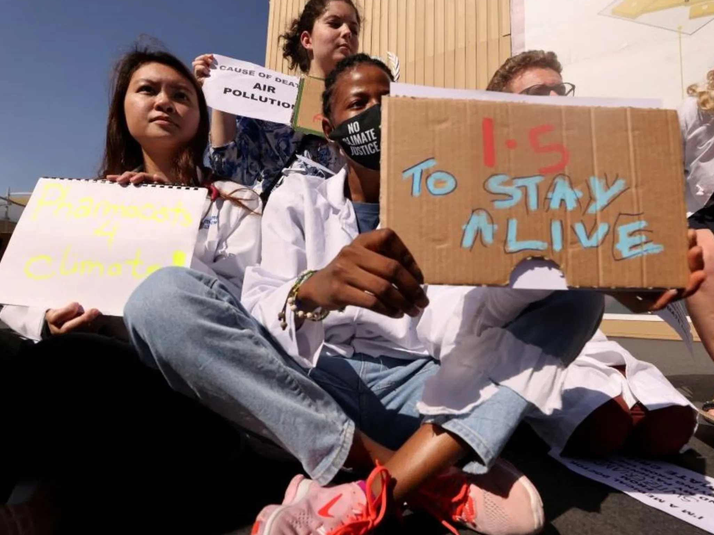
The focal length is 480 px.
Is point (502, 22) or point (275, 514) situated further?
point (502, 22)

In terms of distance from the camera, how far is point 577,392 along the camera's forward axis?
3.84 ft

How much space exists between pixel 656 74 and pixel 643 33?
51cm

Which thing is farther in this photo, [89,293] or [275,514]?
[89,293]

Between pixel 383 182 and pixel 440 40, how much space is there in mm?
6695

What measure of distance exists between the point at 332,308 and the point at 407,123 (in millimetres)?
347

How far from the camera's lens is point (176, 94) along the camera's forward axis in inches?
64.1

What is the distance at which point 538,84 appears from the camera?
5.52ft

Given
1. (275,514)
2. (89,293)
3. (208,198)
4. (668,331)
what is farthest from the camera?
(668,331)

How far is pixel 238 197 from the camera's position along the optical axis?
4.92 ft

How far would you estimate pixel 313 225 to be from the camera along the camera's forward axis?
49.0 inches

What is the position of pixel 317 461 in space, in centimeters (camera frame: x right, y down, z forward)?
(-7, 35, 88)

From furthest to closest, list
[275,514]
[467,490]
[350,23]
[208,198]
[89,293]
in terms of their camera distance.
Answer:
1. [350,23]
2. [208,198]
3. [89,293]
4. [467,490]
5. [275,514]

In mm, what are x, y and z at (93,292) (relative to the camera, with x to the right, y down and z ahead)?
(-645, 60, 1197)

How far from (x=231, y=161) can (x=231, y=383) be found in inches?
55.9

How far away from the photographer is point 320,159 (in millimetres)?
1969

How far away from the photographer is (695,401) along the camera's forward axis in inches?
77.3

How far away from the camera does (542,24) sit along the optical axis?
5773 millimetres

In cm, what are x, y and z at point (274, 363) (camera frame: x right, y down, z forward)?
(-15, 18, 88)

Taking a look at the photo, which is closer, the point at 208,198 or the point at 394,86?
the point at 394,86

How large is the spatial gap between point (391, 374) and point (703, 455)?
957 millimetres

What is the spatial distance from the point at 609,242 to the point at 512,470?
18.2 inches

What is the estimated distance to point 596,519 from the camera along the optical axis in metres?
0.96
